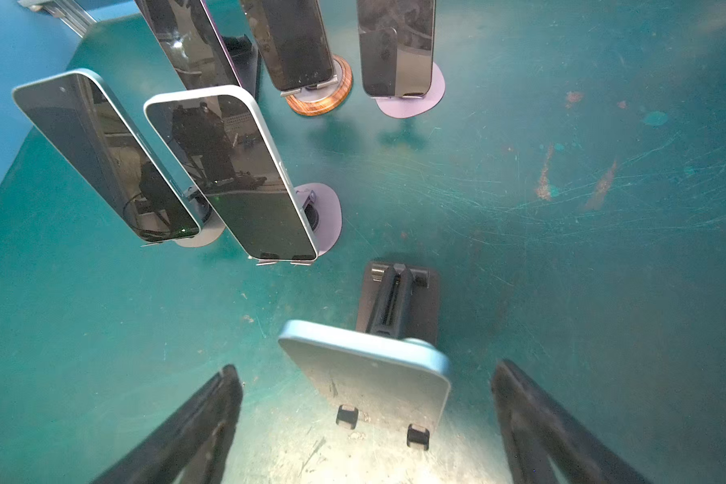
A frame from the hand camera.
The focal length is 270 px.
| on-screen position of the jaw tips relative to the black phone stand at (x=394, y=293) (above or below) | Below |
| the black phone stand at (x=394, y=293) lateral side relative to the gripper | Right |
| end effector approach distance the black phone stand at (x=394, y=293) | 0.103 metres |
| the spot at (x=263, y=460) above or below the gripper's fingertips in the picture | Below |
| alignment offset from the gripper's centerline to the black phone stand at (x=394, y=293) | Right: 0.028 metres and down: 0.054 metres |
